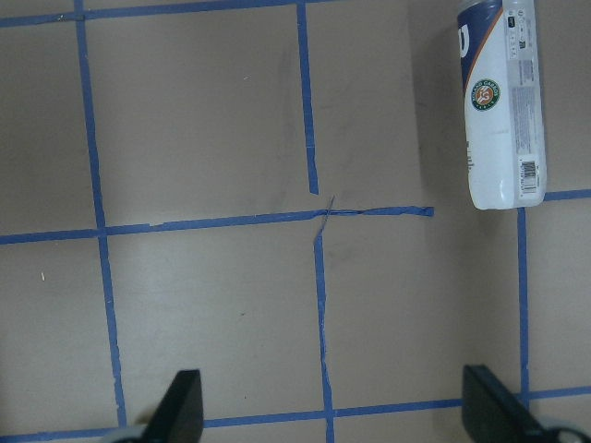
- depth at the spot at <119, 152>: 49.1 centimeters
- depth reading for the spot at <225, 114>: 49.0 centimeters
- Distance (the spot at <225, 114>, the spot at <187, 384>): 39.9 centimeters
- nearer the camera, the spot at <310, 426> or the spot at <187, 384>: the spot at <187, 384>
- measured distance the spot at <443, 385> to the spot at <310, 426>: 17.1 centimeters
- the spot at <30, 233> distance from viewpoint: 49.7 centimeters
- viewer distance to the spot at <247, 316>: 51.3 centimeters
